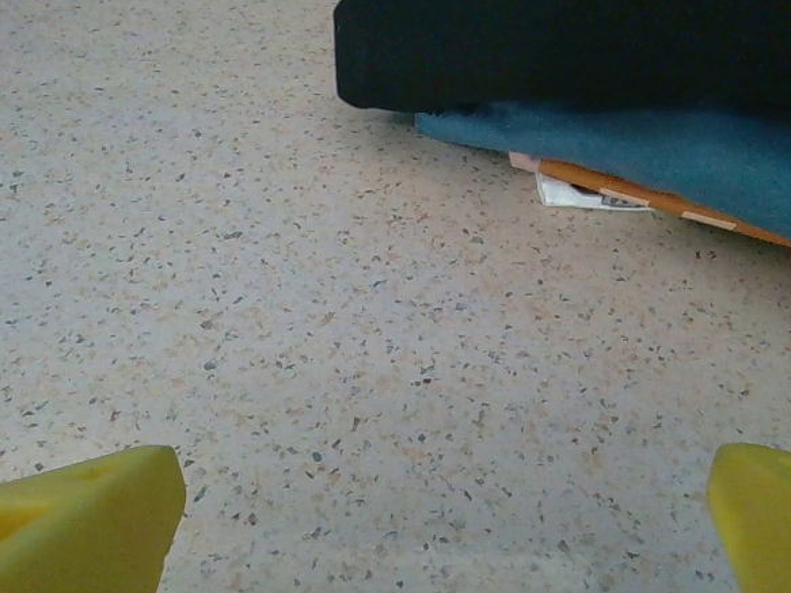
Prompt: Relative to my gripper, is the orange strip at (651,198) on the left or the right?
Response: right

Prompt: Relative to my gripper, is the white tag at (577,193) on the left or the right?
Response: right

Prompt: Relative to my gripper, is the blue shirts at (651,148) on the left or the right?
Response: right

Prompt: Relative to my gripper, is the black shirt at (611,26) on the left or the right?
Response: right

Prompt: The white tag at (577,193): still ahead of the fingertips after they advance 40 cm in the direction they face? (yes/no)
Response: No

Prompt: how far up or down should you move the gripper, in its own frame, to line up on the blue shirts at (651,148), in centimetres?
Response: up 2.7

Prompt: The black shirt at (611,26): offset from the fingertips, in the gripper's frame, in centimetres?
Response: right 5.9 / up 6.9 / forward 13.6

